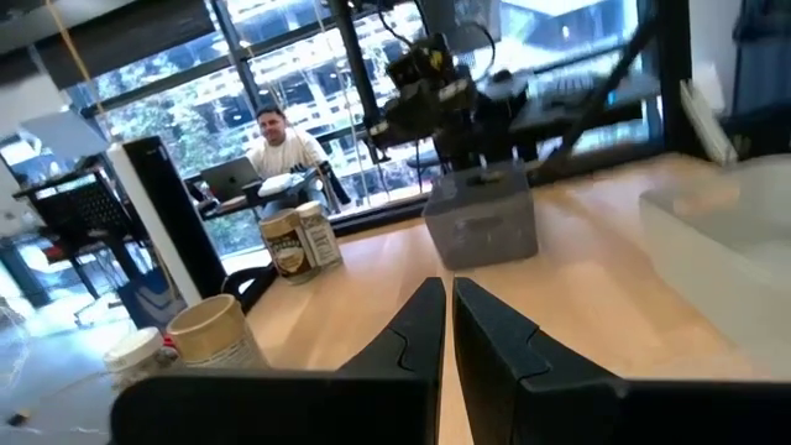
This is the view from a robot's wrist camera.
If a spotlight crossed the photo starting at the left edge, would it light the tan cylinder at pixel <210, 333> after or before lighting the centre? before
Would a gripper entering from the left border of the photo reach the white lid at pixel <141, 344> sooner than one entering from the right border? yes
